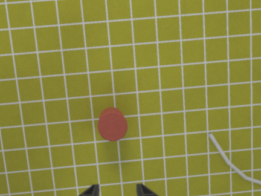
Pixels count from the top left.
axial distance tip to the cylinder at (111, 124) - 4.1 in
